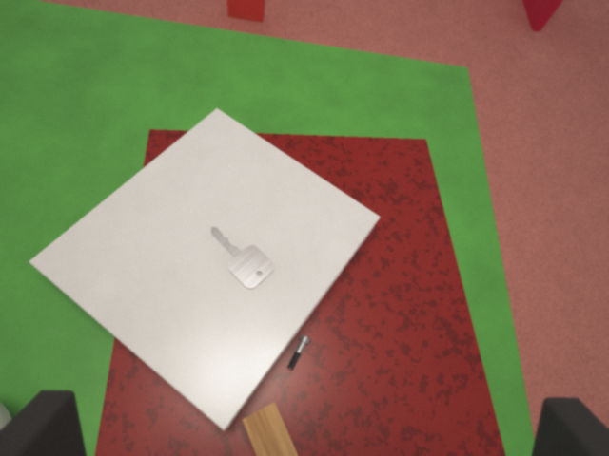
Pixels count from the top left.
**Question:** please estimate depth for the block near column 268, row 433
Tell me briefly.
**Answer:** Estimated at 220mm.

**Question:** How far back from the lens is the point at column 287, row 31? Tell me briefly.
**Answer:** The point at column 287, row 31 sits about 1376mm away.

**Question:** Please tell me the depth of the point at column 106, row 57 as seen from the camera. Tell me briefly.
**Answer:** 369mm, roughly.

